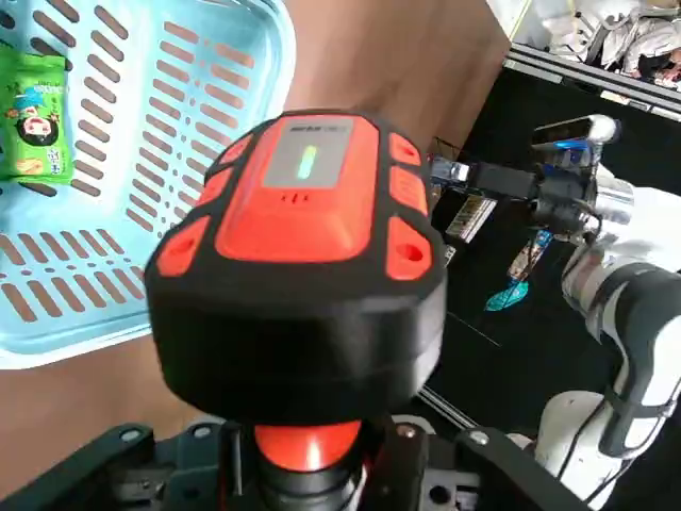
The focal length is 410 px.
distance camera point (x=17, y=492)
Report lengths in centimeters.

The camera is separated from point (x=17, y=492) by 8.2 centimeters.

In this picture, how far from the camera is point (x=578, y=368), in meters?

Point (x=578, y=368) has a depth from the camera of 1.186 meters.

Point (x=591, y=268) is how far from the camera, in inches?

Point (x=591, y=268) has a depth from the camera of 18.9 inches.

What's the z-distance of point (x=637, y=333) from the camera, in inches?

Point (x=637, y=333) lies at roughly 16.2 inches from the camera.

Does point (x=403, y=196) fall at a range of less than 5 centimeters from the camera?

No.

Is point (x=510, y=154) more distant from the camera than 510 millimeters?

Yes.

